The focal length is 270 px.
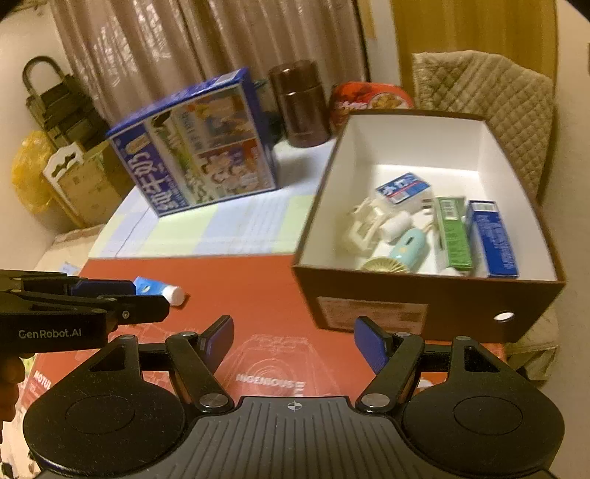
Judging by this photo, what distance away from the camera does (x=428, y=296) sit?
0.669ft

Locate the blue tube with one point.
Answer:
[159, 289]

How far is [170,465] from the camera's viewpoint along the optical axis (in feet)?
0.116

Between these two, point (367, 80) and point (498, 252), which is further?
point (367, 80)

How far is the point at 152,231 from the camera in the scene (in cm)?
52.8

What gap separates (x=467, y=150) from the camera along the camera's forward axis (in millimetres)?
397

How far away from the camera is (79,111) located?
4.383ft

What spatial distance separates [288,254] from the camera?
40.1cm

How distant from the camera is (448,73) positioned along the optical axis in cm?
45.3

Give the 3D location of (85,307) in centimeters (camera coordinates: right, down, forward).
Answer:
(-11.3, 2.8, 11.7)

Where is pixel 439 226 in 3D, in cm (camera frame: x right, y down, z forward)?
(17.4, -3.4, 29.7)

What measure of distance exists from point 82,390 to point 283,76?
0.595m

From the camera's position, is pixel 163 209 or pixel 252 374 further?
pixel 163 209

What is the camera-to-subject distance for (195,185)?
495 millimetres

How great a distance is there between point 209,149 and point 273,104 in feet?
0.795

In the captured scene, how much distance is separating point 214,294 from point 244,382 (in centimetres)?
14.2

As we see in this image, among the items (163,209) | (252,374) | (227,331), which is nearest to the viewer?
(227,331)

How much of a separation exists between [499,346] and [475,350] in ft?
0.794

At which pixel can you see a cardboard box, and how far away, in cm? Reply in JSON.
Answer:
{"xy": [81, 184], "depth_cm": 106.4}

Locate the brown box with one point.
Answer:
[372, 313]
